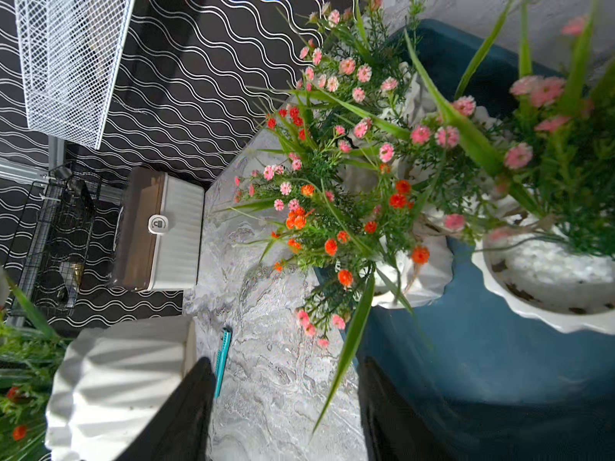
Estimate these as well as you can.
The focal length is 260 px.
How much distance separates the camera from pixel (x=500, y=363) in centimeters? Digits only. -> 23.6
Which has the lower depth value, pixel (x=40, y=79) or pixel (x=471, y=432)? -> pixel (x=471, y=432)
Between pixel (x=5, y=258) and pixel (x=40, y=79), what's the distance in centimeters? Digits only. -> 53.8
